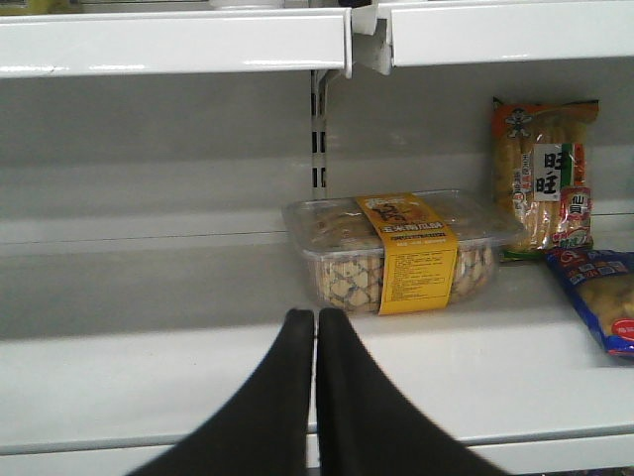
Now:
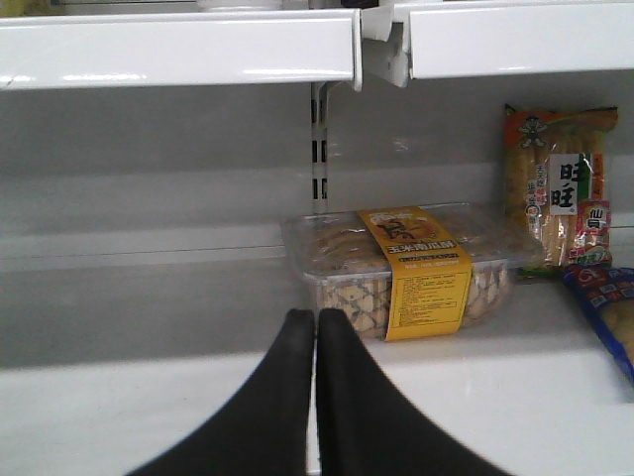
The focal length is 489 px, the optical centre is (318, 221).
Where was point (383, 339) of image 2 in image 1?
[377, 313]
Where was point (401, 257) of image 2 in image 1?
[393, 236]
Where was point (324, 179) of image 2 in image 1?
[323, 169]
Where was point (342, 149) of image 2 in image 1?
[340, 140]
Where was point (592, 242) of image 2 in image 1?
[574, 226]
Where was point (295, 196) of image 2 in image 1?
[296, 185]
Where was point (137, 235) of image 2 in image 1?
[147, 221]
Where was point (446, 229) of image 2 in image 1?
[436, 212]
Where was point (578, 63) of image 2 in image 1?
[534, 53]
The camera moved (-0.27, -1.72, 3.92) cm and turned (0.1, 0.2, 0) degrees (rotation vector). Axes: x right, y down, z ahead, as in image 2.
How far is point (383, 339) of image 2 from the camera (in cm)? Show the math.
Match in image 1: (377, 313)
Lens distortion: small
Without the rotation = (377, 313) rotated by (-0.1, -0.2, 0) degrees = (375, 314)
Shift in y = 314 − 339 = -25 px
Pixels from centre = 314 − 221 = 93 px
Depth = (focal length × move down − pixels from centre × move ahead) / shift = (489 × (-1.72) − 93 × 3.92) / (-25) = (-841.08 − 364.56) / (-25) = -1205.64 / (-25) = 48.2 cm
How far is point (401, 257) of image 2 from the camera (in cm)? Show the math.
Match in image 1: (393, 236)
Lens distortion: small
Without the rotation = (393, 236) rotated by (-0.1, -0.2, 0) degrees = (391, 237)
Shift in y = 237 − 257 = -20 px
Pixels from centre = 237 − 221 = 16 px
Depth = (focal length × move down − pixels from centre × move ahead) / shift = (489 × (-1.72) − 16 × 3.92) / (-20) = (-841.08 − 62.72) / (-20) = -903.8 / (-20) = 45.2 cm
